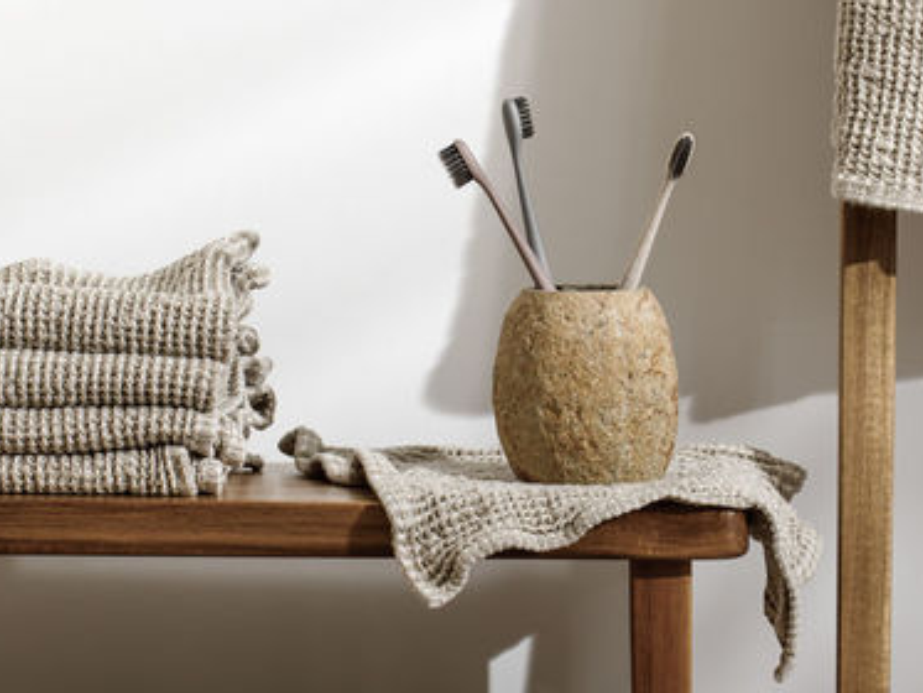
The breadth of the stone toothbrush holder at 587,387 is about 0.11 m.
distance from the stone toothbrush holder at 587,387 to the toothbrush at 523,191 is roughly 0.14 m
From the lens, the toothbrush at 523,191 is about 1.43 m away.
